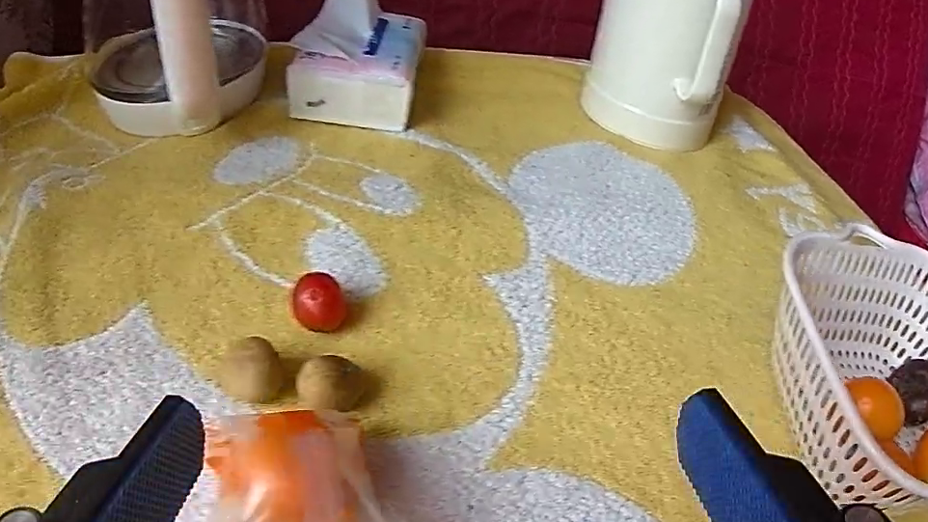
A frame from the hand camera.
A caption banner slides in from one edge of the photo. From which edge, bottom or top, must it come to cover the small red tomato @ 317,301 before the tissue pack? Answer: bottom
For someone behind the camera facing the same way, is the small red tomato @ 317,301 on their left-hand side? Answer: yes
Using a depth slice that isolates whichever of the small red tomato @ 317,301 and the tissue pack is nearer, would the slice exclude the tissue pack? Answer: yes
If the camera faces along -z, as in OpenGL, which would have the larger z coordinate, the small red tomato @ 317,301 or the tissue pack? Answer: the small red tomato
